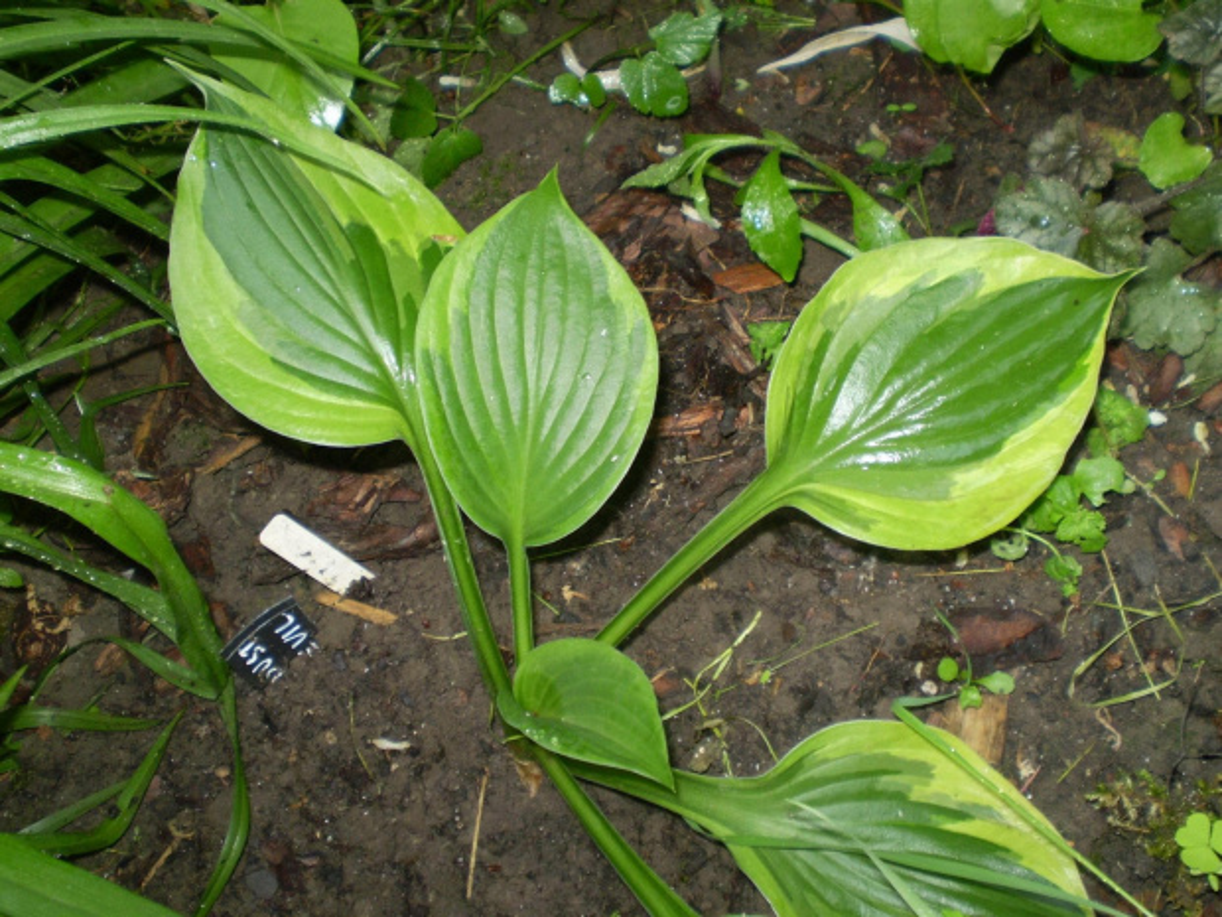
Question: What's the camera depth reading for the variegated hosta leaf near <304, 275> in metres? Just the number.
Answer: 0.486

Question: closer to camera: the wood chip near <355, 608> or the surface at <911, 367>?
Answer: surface at <911, 367>

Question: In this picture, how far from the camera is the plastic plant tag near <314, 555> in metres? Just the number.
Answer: 0.560

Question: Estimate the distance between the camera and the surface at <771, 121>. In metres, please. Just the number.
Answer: 0.629

